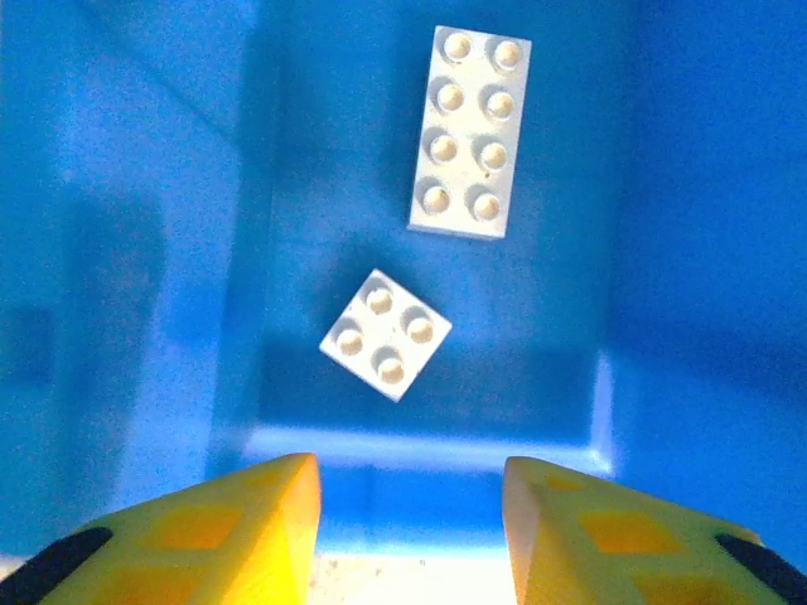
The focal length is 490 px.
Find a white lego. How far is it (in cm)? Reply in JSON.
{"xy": [385, 337], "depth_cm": 16.0}
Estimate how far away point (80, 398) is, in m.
0.077
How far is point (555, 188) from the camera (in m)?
0.179
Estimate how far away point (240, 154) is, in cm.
14.0
